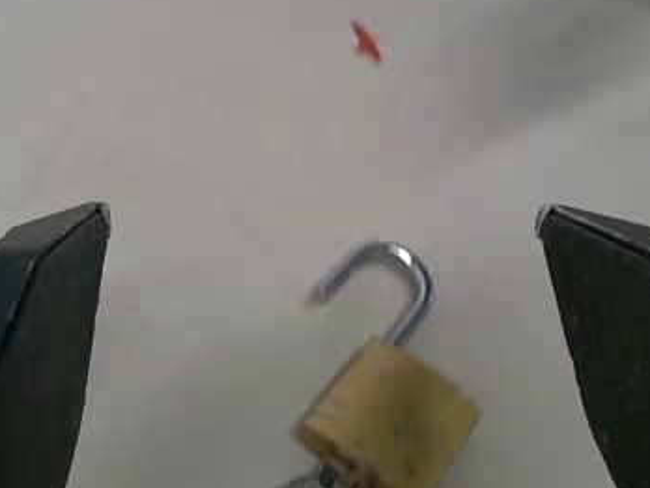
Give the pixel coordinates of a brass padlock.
(389, 419)
